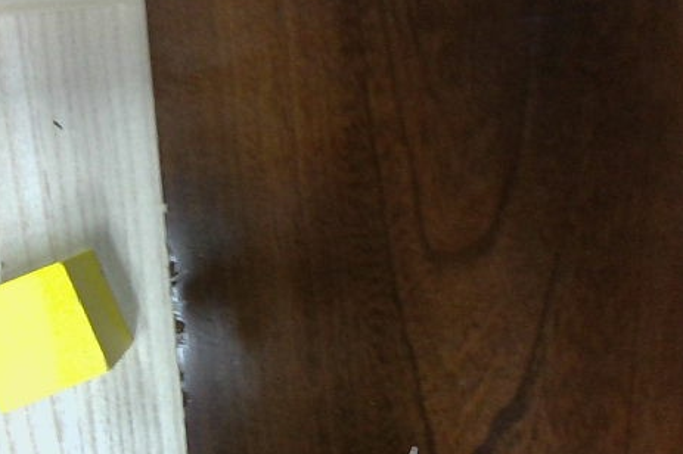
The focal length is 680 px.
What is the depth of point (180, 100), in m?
0.23
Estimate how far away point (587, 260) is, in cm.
25.5
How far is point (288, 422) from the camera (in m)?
0.25
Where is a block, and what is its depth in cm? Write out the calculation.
Pixel: (46, 330)
Opposite edges: (22, 276), (68, 387)
Apparent size = sqrt((68 - 22)^2 + (387 - 276)^2) = 120 px
Actual size: about 4.9 cm
Depth = focal length * actual size / apparent size = 680 * 4.9 / 120 = 27.8 cm
